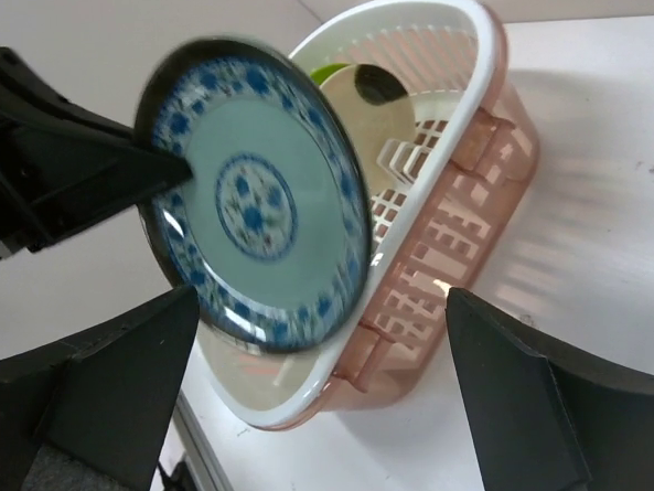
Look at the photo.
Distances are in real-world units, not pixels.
The Euclidean distance from the spot at 638,114 to the spot at 268,236 measures 36.2 cm.
The spot at 430,31 and the spot at 297,395 sit about 34.6 cm from each other.
The z-distance from the camera to the spot at 430,31 is 40.3 cm.
The spot at 288,142 is at a depth of 18.3 cm.
